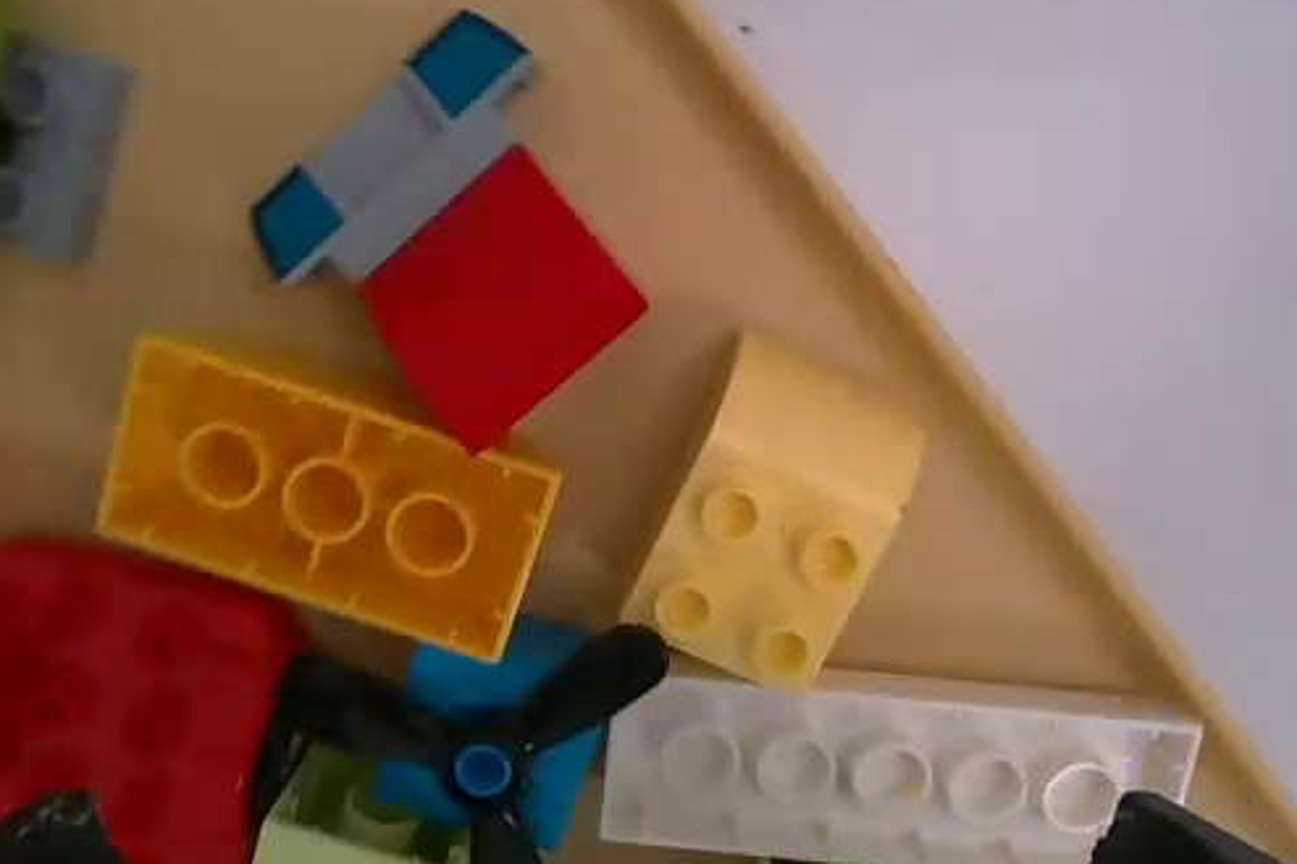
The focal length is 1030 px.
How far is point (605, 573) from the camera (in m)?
0.18
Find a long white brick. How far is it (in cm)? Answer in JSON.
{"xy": [907, 765], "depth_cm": 17.1}
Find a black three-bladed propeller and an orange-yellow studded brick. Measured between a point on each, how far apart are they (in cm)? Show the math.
Black three-bladed propeller: pixel (487, 770), depth ≈ 16.3 cm
Orange-yellow studded brick: pixel (324, 497), depth ≈ 15.5 cm
Gap across the image ≈ 5.0 cm
Depth gap = 16.3 − 15.5 = 0.8 cm
Straight-line distance = √(gap across the image² + depth gap²) = √(5.0² + 0.8²) = 5.1 cm
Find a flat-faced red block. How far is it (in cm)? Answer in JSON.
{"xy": [502, 298], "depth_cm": 14.4}
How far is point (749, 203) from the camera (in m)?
0.16
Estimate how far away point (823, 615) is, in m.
0.16
